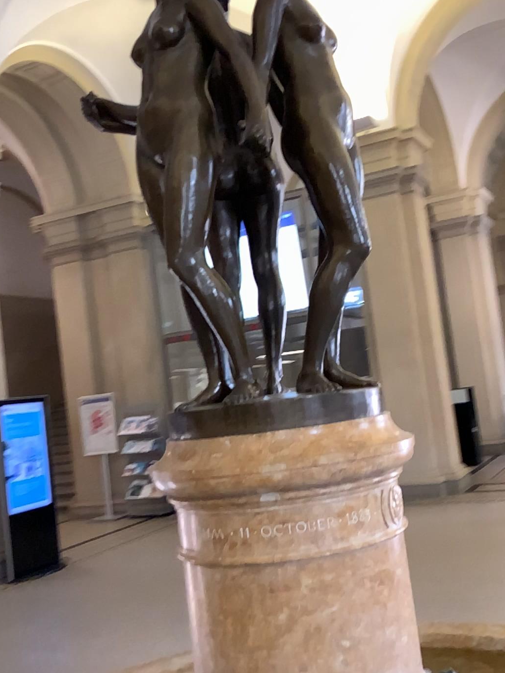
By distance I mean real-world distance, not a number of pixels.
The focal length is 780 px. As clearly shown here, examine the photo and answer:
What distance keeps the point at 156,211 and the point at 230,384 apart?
36cm

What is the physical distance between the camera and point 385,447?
56.2 inches

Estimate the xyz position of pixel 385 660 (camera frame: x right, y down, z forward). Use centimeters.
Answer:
(24, 58, 140)

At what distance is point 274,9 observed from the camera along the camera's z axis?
1.54m

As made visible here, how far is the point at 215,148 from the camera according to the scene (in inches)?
61.3

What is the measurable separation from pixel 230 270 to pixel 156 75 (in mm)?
409

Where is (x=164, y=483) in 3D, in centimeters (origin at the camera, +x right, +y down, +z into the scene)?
(-17, 28, 150)

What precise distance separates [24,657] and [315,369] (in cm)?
155

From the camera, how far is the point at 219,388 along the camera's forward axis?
1.49m

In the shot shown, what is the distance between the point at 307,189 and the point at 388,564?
2.37ft

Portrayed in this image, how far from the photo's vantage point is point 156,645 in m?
2.48

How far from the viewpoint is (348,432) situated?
54.8 inches

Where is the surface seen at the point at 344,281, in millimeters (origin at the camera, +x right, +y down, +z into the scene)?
(175, -104, 1478)

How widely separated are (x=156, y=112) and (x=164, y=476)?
0.69 meters

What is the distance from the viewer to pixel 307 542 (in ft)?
4.51

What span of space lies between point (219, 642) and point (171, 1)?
3.97ft

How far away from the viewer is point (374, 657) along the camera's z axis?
1.39 m

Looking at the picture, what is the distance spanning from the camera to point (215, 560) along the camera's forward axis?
1.42 m
